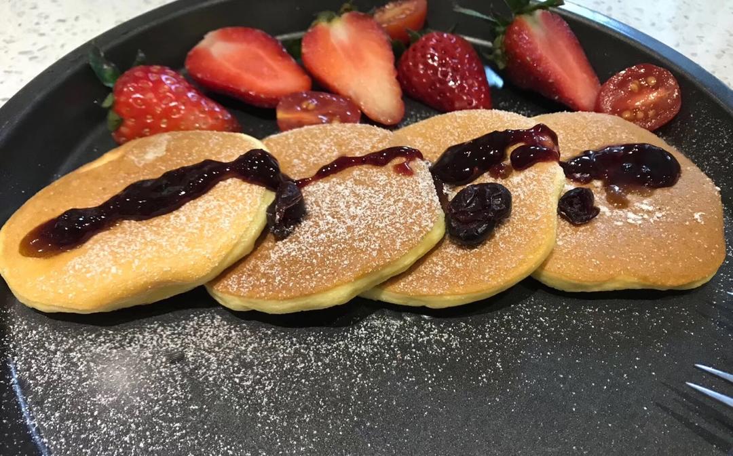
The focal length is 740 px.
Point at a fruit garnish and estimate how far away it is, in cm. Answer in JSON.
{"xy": [155, 102], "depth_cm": 24.7}
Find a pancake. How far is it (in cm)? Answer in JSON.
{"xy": [337, 225], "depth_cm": 21.1}
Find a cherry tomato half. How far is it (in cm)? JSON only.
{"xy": [314, 110], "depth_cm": 25.6}
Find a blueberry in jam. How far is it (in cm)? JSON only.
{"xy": [477, 212], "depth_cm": 20.8}
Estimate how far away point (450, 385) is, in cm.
20.7
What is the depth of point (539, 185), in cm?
21.7
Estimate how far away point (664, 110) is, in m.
0.256
